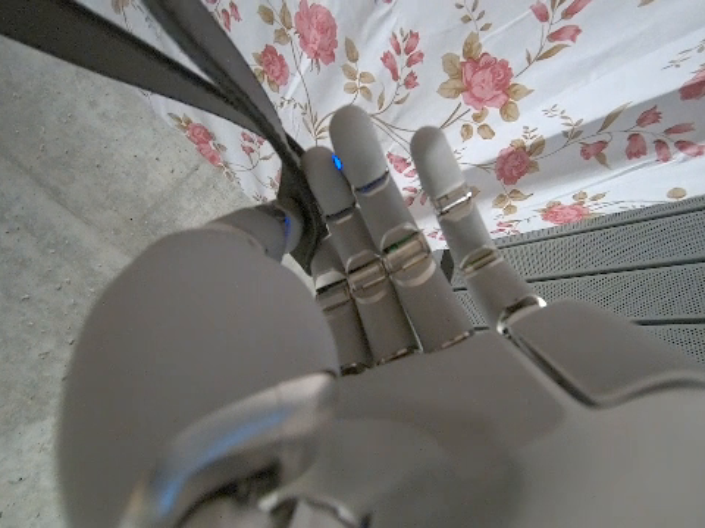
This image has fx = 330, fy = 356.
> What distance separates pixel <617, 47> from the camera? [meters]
0.299 m
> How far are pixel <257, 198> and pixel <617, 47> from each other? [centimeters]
63.2 cm
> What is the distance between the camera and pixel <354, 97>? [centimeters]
45.4 cm
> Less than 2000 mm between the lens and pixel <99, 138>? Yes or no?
yes
